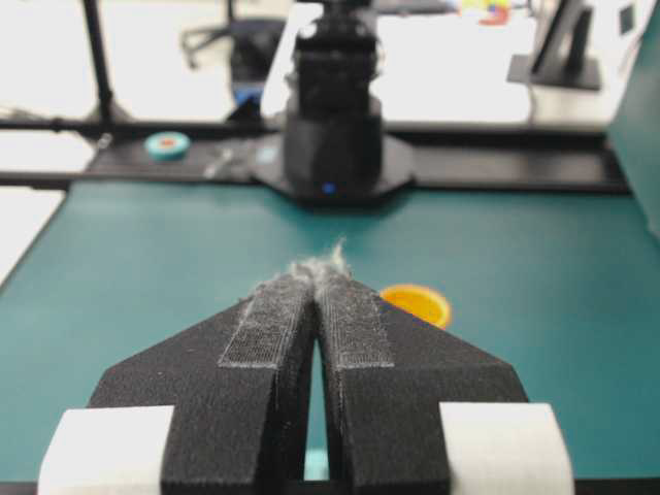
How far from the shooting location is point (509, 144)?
0.820m

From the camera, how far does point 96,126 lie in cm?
81.8

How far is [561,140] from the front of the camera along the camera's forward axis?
0.815m

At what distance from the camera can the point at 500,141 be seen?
0.818 meters
